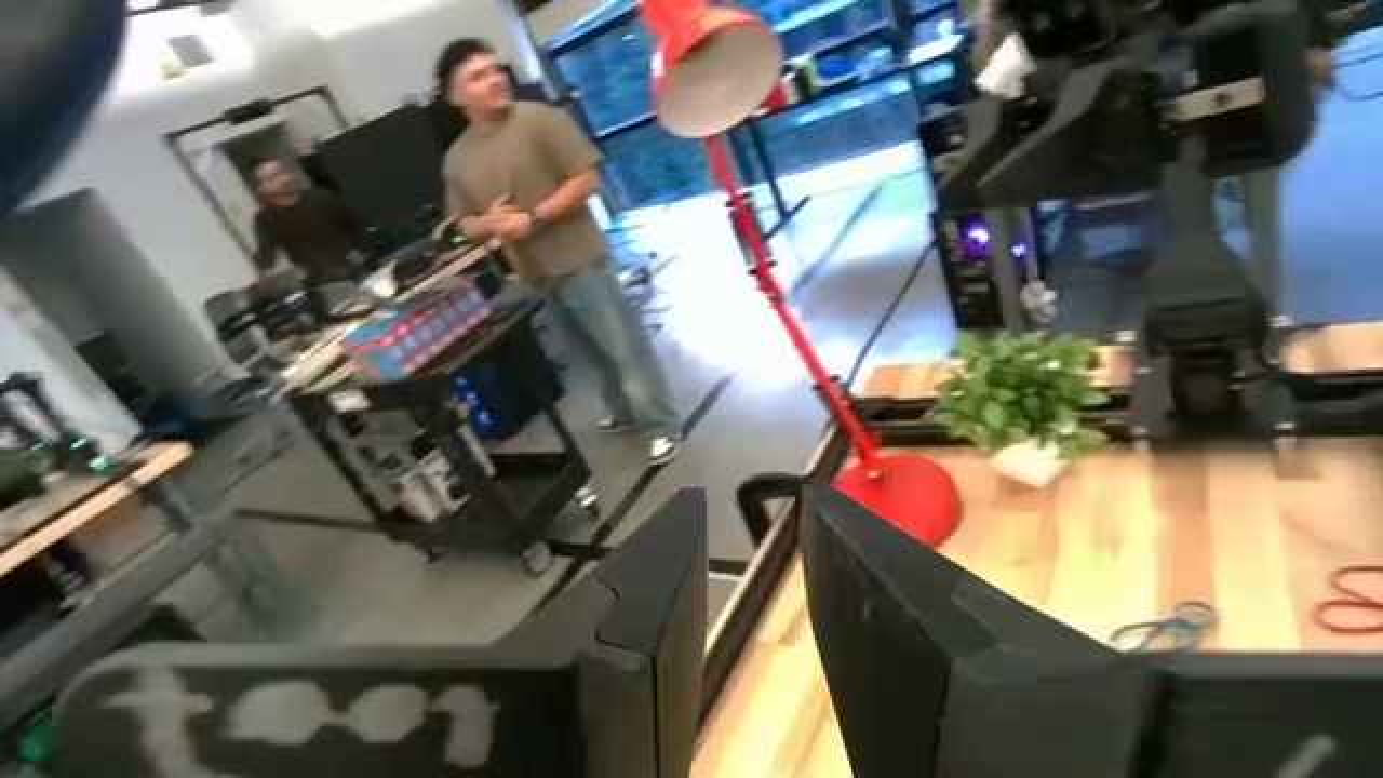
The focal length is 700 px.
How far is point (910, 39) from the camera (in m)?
4.50
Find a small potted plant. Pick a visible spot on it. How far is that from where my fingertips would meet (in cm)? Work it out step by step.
Where the fingertips would meet: at (760, 518), depth ≈ 11.0 cm
Small potted plant: at (1016, 392), depth ≈ 62.7 cm
Ahead = object depth - fingertip depth = 62.7 - 11.0 = 51.7 cm
Right of the fingertips ≈ 27.8 cm
Down from the fingertips ≈ -2.2 cm
Total distance = sqrt(ahead^2 + right^2 + down^2) = sqrt(51.7^2 + 27.8^2 + (-2.2)^2) = 58.7 cm
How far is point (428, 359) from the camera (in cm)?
209.3
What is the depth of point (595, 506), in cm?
270.7
